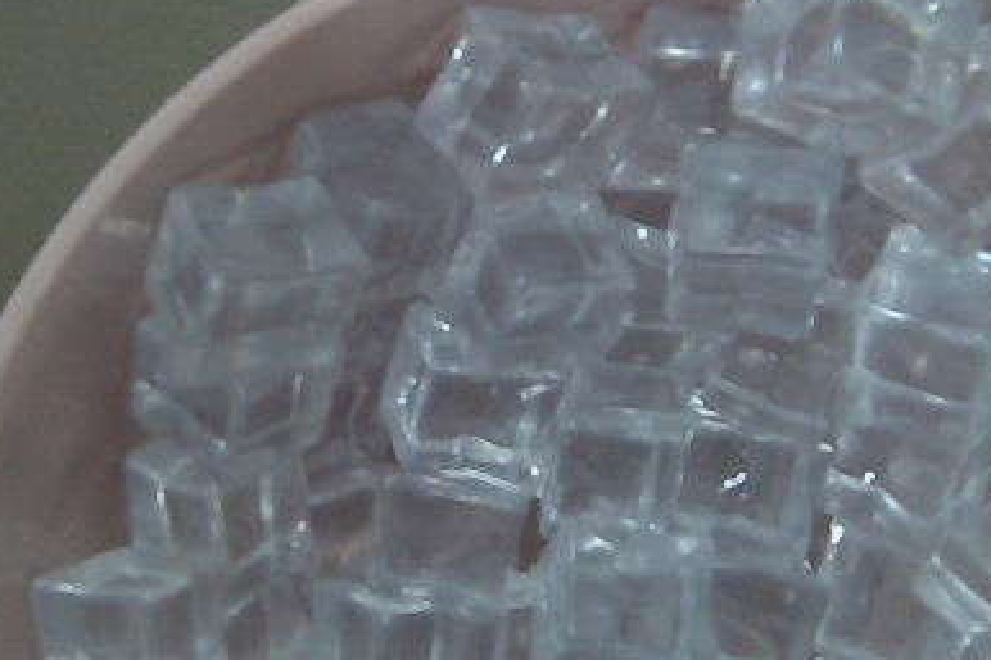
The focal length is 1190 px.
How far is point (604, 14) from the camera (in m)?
0.172
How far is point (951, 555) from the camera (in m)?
0.180
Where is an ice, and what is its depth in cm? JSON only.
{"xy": [853, 42], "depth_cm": 15.5}
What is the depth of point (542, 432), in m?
0.187
